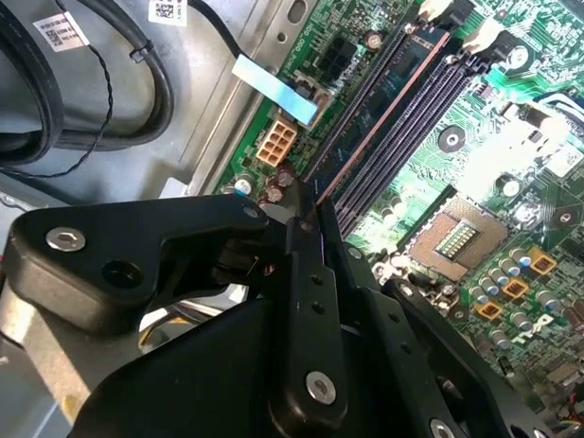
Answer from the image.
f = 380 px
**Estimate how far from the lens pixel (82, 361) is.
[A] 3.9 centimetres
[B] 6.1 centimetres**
B

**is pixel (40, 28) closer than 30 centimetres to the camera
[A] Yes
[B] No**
A

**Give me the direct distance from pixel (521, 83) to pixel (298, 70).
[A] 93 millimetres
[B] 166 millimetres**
A

